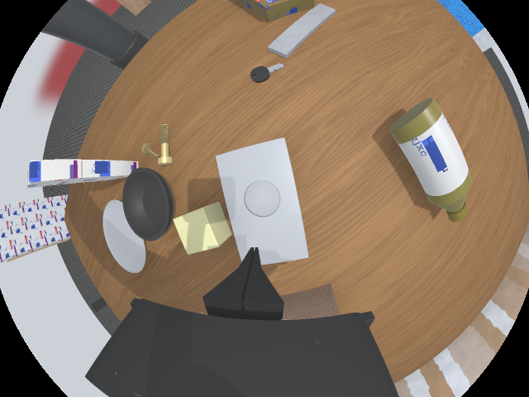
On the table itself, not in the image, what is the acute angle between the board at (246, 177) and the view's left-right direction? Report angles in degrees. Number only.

77

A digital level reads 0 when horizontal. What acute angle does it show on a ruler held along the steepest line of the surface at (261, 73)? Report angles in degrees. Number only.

0

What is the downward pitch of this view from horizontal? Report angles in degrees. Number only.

79

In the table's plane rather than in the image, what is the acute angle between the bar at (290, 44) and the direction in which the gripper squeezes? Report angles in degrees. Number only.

54

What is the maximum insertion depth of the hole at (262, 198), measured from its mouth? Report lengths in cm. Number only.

0.4

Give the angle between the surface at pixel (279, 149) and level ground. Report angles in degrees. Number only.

0

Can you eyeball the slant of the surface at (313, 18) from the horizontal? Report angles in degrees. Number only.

0

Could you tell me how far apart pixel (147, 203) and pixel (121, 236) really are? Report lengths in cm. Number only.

10.5

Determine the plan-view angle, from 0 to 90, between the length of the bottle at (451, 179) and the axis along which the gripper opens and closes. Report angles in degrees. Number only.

48

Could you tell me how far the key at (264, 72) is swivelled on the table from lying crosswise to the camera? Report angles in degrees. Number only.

23

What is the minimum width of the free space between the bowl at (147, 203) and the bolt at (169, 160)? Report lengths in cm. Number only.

0.9

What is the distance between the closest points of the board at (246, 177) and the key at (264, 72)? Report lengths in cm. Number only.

7.5

